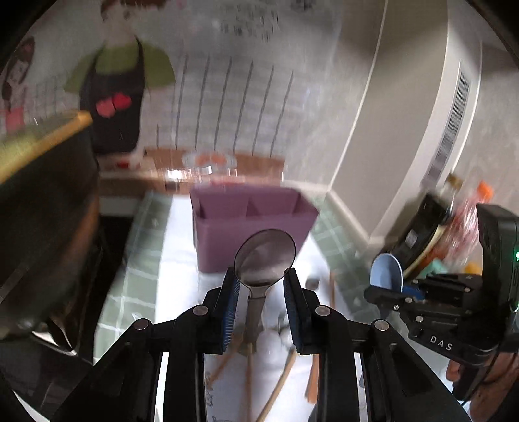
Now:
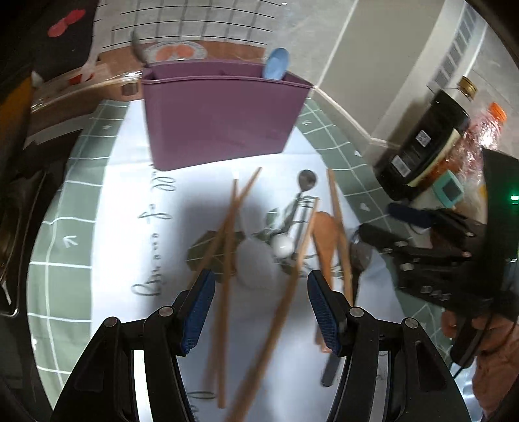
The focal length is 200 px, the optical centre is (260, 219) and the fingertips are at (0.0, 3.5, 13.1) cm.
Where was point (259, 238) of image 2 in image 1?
[274, 330]
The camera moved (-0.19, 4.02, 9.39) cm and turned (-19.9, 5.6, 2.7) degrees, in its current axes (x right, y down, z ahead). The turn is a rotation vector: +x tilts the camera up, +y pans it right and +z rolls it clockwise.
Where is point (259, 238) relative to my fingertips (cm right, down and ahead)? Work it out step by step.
Match in image 1: (274, 330)
Lens distortion: too large to triangulate
Depth by eye ≈ 18.8 cm
Right of the camera = (x - centre x) · depth / focal length = (259 - 260) · 18.8 / 200 = -0.1 cm
Down from the camera = (y - centre y) · depth / focal length = (238 - 219) · 18.8 / 200 = 1.8 cm
From the fingertips = (right, down, depth) - fingertips = (-0.1, 1.8, 18.8) - (0.0, 3.5, 13.1) = (-0.1, -1.7, 5.7) cm
Between the fingers? no
